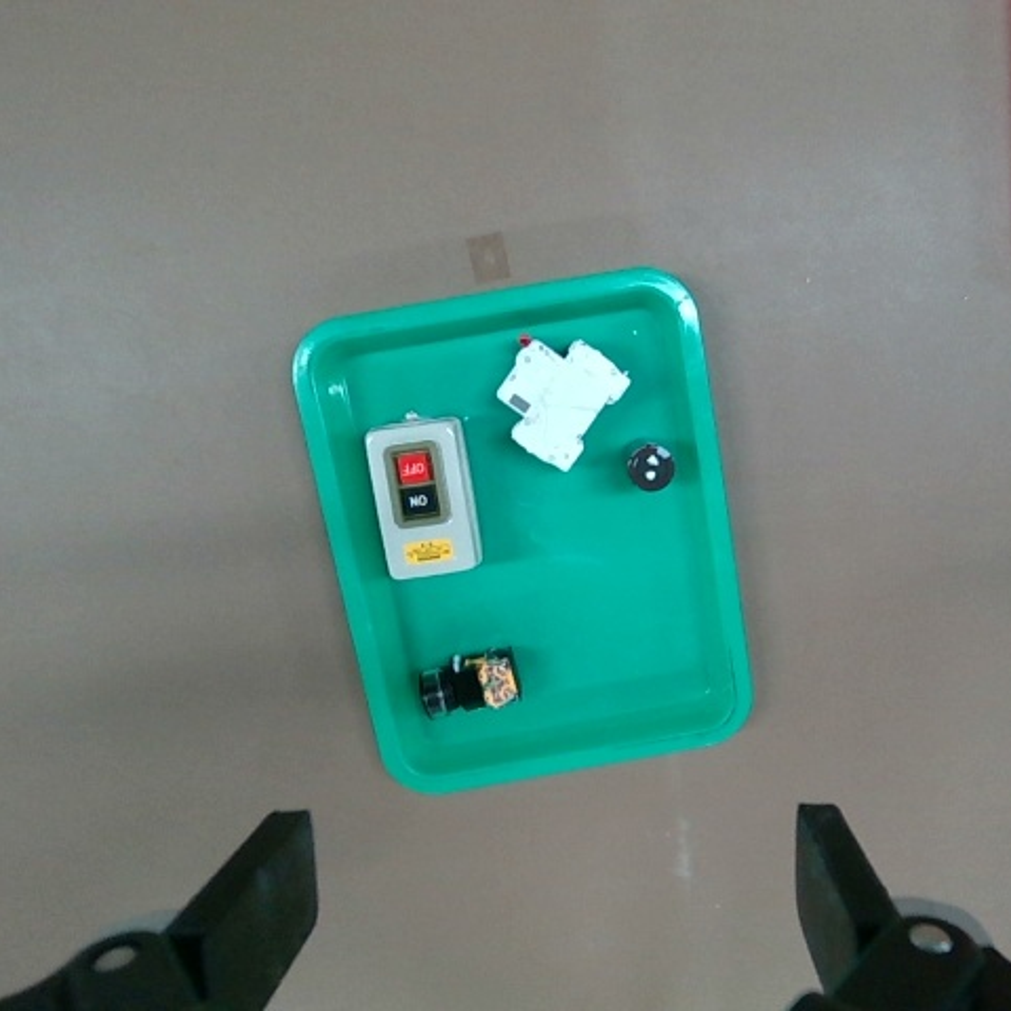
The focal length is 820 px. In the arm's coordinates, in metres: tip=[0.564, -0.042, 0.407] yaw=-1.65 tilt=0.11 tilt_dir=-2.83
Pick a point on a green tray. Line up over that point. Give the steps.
Green tray: at (607, 580)
Going straight down, the gripper lands at: (570, 490)
Error right in the image ≈ 0.024 m
Error up in the image ≈ -0.065 m
Image right, in the arm's axes = (cos(yaw), sin(yaw)) = (cos(-1.65), sin(-1.65)) = (-0.079, -0.997)
Image up, in the arm's axes = (-sin(yaw), cos(yaw)) = (0.997, -0.079)
Move = error right * image right + error up * image up = 0.024 * (-0.079, -0.997) + (-0.065) * (0.997, -0.079) = (-0.067, -0.019) m
Target = tip + move = (0.564, -0.042) + (-0.067, -0.019) = (0.497, -0.061) m
Distance to move = sqrt((-0.067)^2 + (-0.019)^2) = 0.070 m
Lined up before moving (within 0.02 m)? 0.070 >= 0.02, so no
